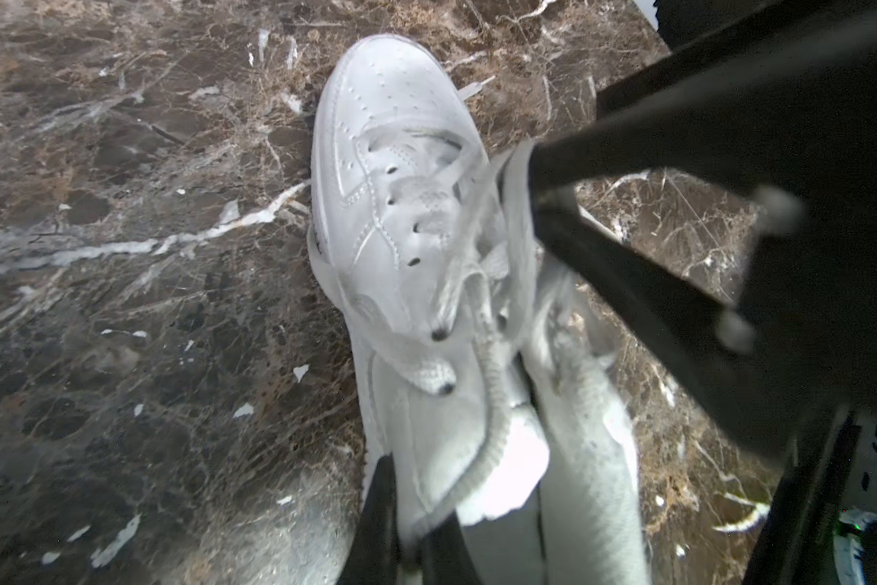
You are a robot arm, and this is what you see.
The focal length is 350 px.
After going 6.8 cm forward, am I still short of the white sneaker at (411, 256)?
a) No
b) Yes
a

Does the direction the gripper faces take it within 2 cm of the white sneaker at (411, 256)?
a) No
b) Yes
a

